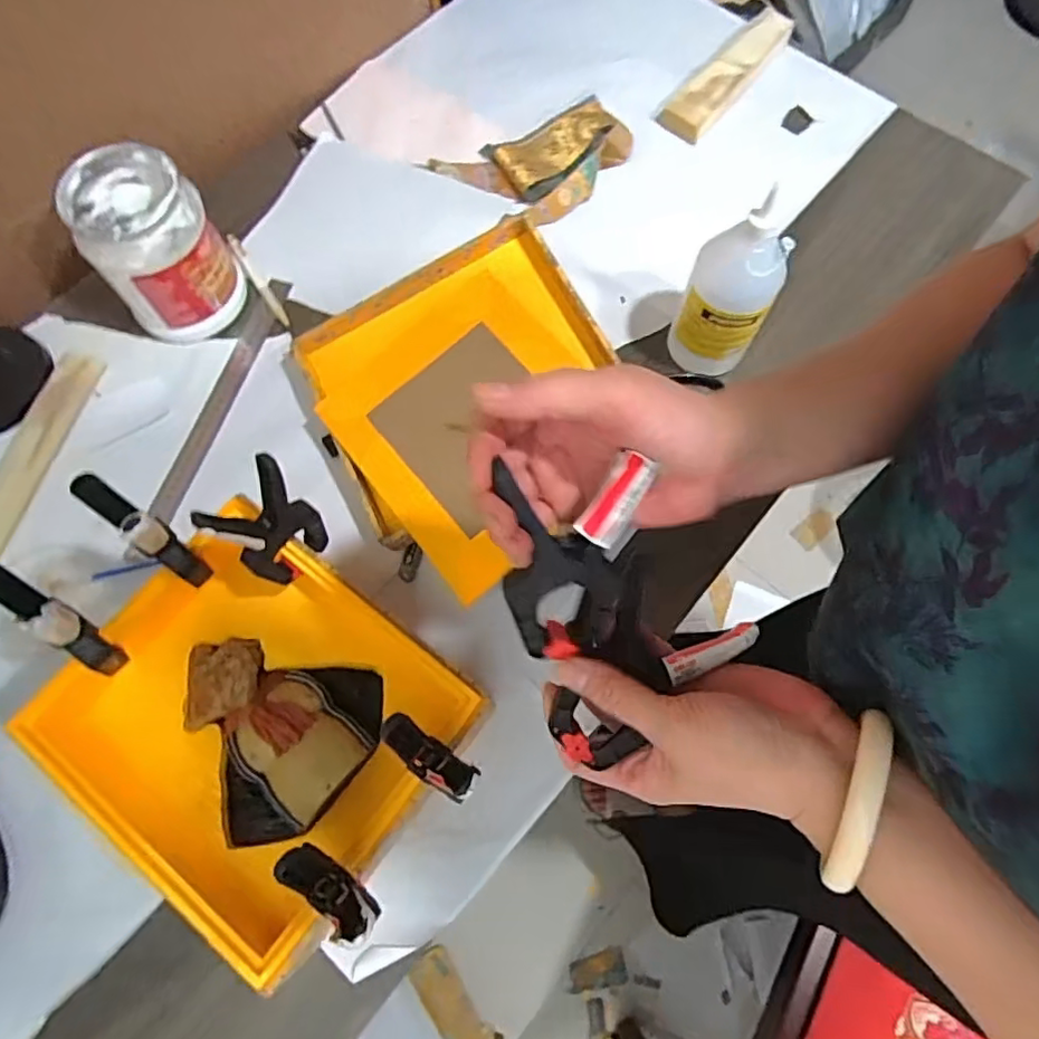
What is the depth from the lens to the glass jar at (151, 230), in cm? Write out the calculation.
Edge pixels: (81, 154), (229, 327)
True size across the view ≈ 22.1 cm
Apparent size = sqrt((229 - 81)^2 + (327 - 154)^2) = 228 px
Focal length ≈ 650 px
Distance = focal length * true size / apparent size = 650 * 22.1 / 228 = 63.0 cm
